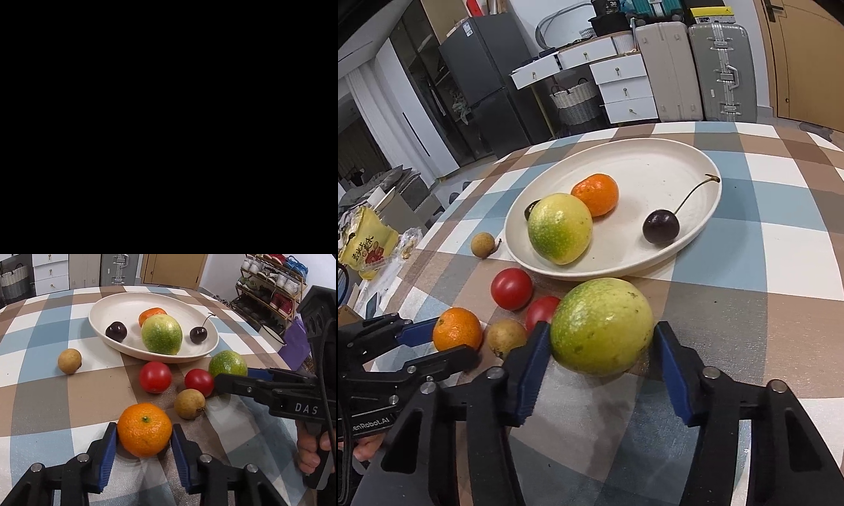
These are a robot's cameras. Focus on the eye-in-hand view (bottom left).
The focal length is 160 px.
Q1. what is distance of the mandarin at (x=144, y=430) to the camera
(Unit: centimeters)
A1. about 11.5 centimeters

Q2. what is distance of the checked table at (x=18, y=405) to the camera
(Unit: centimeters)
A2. about 14.4 centimeters

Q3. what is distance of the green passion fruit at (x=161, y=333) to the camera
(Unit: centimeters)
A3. about 18.6 centimeters

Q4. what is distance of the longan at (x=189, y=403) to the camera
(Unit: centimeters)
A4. about 15.4 centimeters

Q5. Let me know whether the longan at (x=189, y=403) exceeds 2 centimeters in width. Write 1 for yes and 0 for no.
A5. 1

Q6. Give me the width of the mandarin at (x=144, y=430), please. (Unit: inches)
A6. about 1.7 inches

